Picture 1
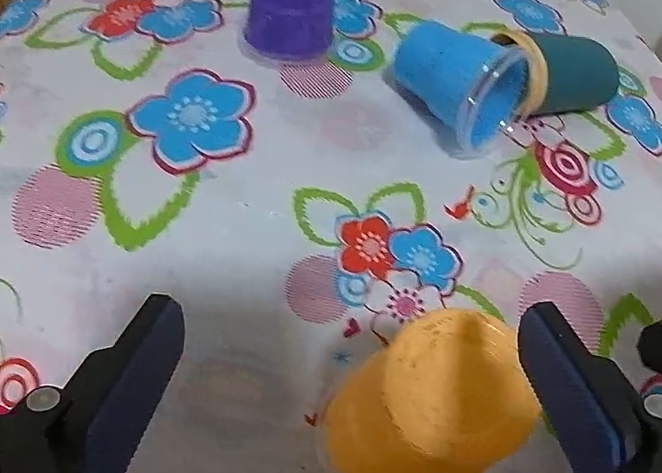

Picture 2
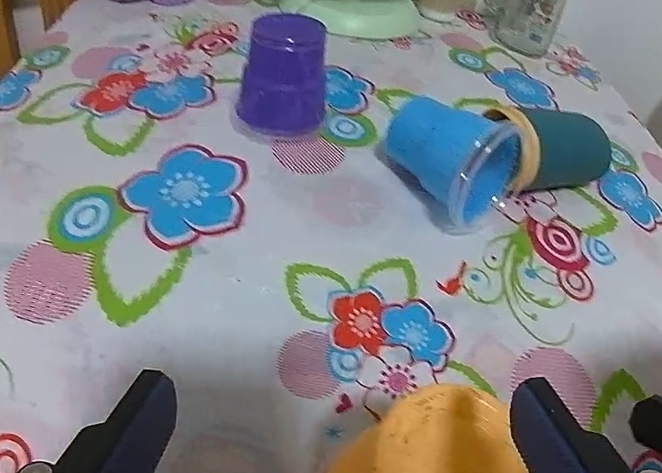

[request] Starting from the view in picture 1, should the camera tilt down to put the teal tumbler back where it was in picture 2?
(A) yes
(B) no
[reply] (B)
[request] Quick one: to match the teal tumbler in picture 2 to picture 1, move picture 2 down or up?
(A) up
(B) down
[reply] (A)
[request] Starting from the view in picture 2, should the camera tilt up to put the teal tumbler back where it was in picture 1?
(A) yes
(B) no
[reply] (B)
